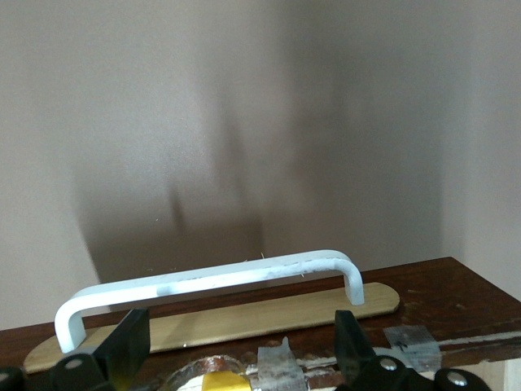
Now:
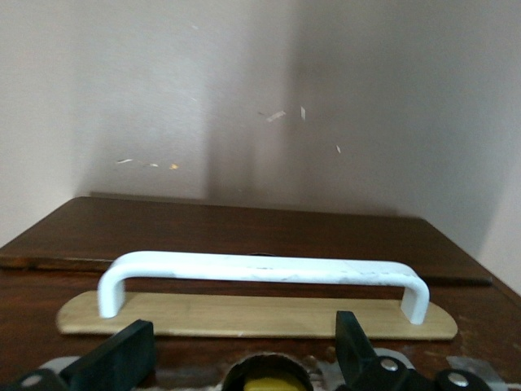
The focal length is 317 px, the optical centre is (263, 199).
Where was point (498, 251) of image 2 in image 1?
hidden
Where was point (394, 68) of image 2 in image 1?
[329, 204]
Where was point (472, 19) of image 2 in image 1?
[383, 152]
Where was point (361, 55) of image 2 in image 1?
[297, 203]
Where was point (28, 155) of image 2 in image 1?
hidden
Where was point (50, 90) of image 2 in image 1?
[59, 291]
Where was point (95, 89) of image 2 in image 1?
[93, 281]
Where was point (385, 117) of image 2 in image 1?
[334, 242]
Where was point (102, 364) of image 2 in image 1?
on the gripper
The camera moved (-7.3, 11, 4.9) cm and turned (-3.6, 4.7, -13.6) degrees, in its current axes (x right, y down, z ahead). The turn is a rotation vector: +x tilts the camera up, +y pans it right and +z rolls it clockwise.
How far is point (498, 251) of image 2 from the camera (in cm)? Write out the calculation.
Same point in image 1: hidden, so can't triangulate
Depth ≈ 34.2 cm
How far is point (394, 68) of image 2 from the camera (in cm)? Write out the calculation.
Same point in image 1: (329, 204)
Lens distortion: small
Corrected for the turn = (329, 204) rotated by (3.6, -4.7, 13.6) degrees = (302, 196)
Parallax in y = 196 - 68 = 128 px
Pixels from centre = 196 - 199 = -3 px
Depth = (focal length × move down - pixels from centre × move ahead) / parallax = (317 × 11 - (-3) × 4.9) / 128 = (3487 - (-14.7)) / 128 = 3501.7 / 128 = 27.4 cm
